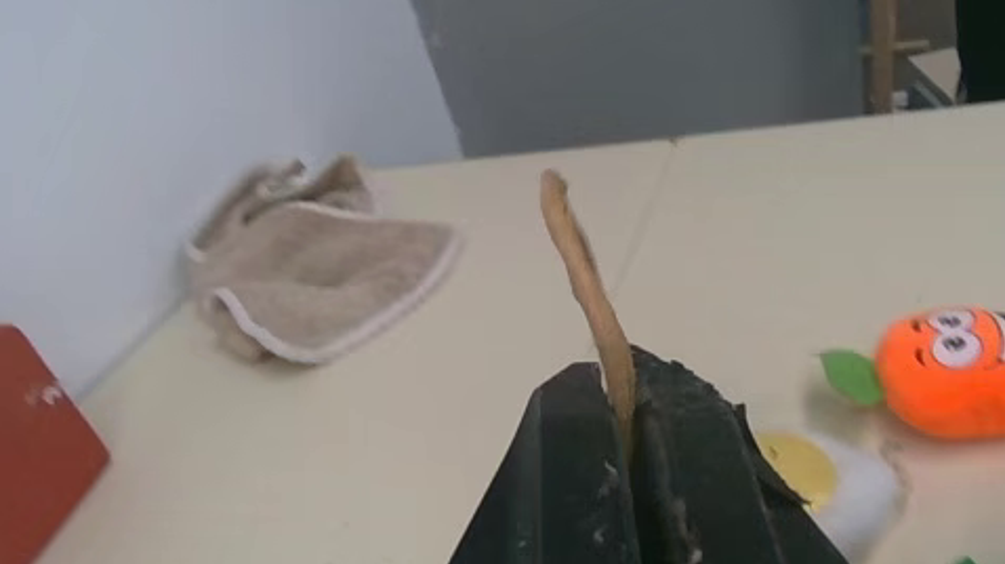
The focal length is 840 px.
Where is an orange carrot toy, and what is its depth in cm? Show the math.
Location: (964, 373)
Endpoints: (962, 308), (962, 438)
Size in pixels = 438 - 308 = 130 px
Physical size ~ 5.8 cm
Depth = focal length * physical size / size in pixels = 840 * 5.8 / 130 = 37.5 cm
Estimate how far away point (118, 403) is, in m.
0.619
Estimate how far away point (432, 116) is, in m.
1.031
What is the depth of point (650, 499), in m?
0.070
